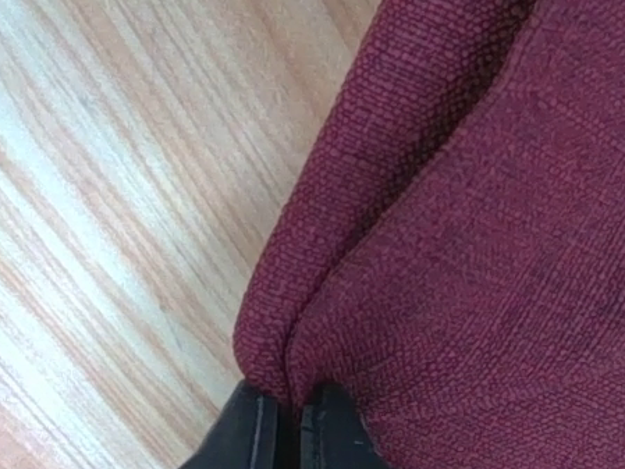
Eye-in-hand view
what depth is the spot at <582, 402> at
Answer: Approx. 15.4 cm
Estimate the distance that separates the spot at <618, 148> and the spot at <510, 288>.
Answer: Approx. 2.7 cm
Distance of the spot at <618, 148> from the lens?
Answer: Approx. 14.1 cm
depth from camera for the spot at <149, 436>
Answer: Approx. 15.2 cm
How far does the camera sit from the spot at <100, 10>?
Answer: Approx. 13.1 cm
